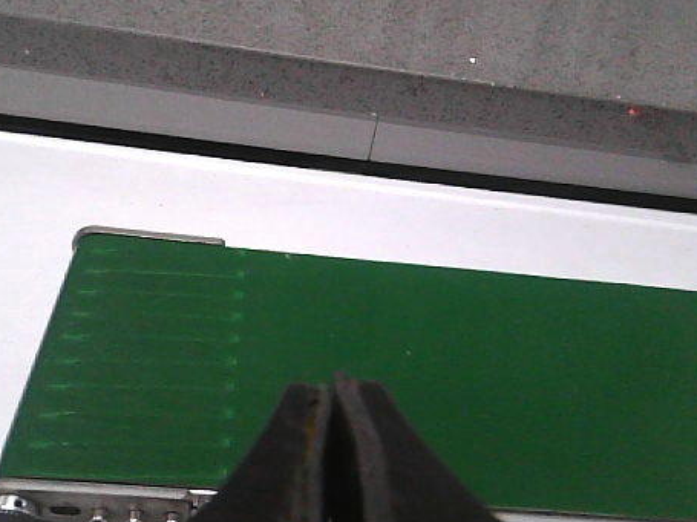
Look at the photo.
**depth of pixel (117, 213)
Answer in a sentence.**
The camera is 53.0 centimetres from pixel (117, 213).

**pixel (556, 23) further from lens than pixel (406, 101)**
yes

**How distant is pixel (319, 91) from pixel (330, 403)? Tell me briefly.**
roughly 48.1 centimetres

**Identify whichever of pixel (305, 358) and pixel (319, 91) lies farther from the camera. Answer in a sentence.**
Pixel (319, 91) sits farther back.

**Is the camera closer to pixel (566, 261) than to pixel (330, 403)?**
no

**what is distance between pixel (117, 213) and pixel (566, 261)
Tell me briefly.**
~33.2 centimetres

